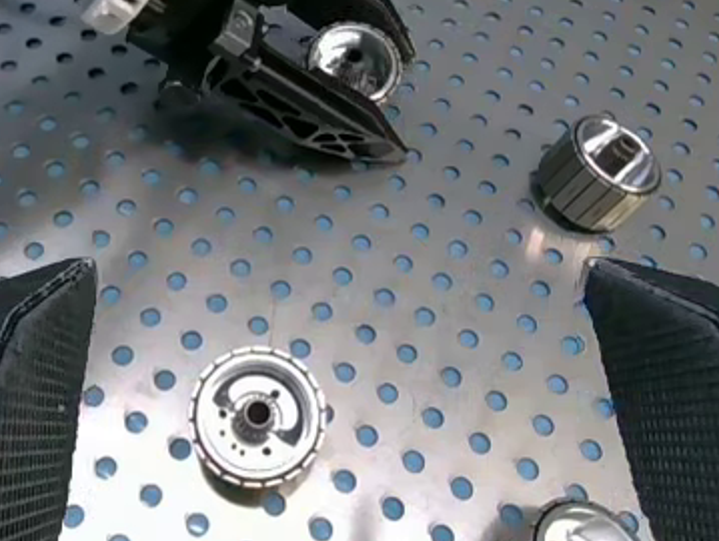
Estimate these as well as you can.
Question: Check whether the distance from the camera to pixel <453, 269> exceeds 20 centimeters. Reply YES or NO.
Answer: YES

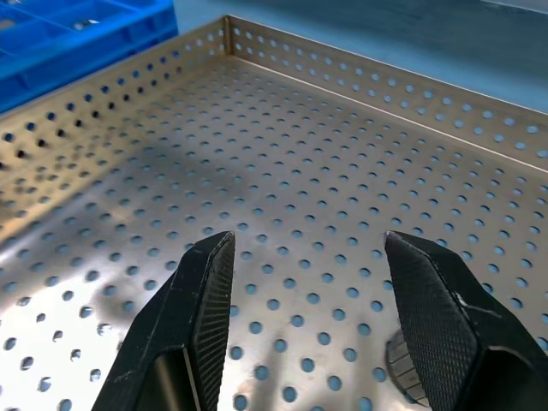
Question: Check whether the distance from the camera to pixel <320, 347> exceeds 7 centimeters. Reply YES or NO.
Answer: YES

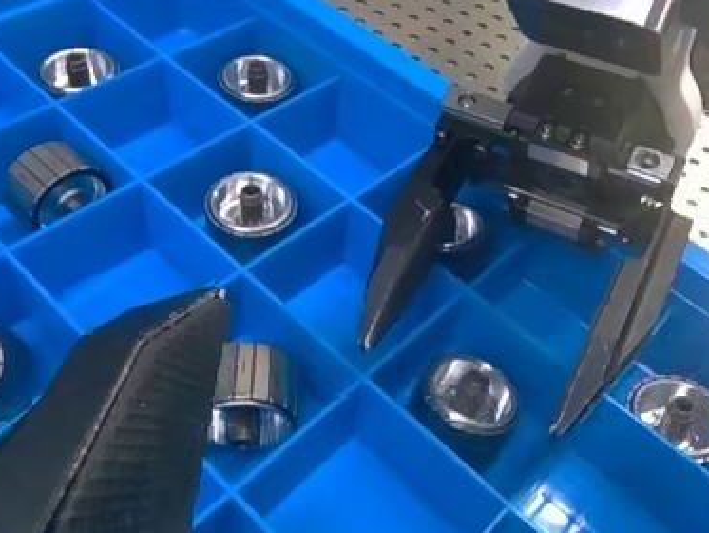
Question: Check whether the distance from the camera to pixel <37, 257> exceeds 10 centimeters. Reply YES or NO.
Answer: YES

